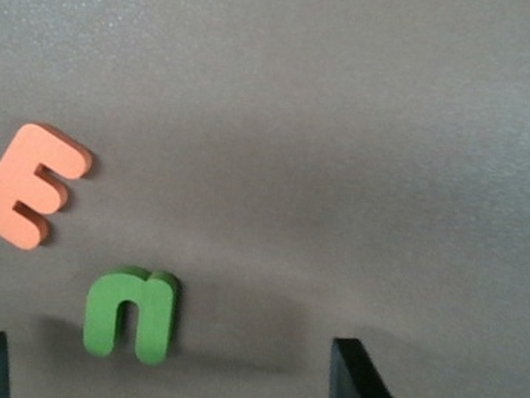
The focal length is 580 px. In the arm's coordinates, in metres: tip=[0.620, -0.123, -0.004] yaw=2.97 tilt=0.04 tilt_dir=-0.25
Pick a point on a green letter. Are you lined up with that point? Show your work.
Green letter: at (156, 321)
Going straight down, the gripper lands at: (170, 364)
Offset right in the picture ≈ -0.003 m
Offset up in the picture ≈ 0.017 m
Picture right, in the arm's axes = (cos(yaw), sin(yaw)) = (cos(2.97), sin(2.97)) = (-0.985, 0.171)
Picture up, in the arm's axes = (-sin(yaw), cos(yaw)) = (-0.171, -0.985)
Move = offset right * picture right + offset up * picture up = -0.003 * (-0.985, 0.171) + 0.017 * (-0.171, -0.985) = (0.000, -0.017) m
Goal = tip + move = (0.620, -0.123) + (0.000, -0.017) = (0.620, -0.140) m
Distance to move = sqrt(0.000^2 + (-0.017)^2) = 0.017 m
Lined up (within 0.02 m)? 0.017 < 0.02, so yes
